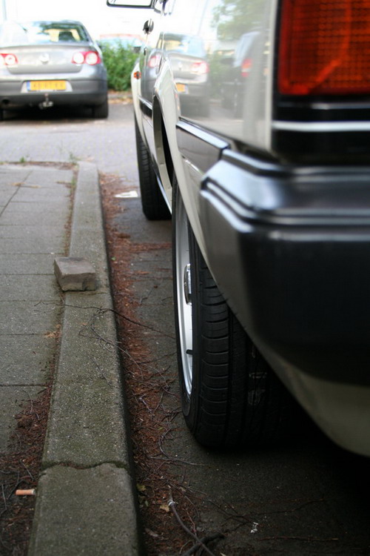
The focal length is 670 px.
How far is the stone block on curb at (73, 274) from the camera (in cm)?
331.6
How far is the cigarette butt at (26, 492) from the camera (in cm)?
187.4
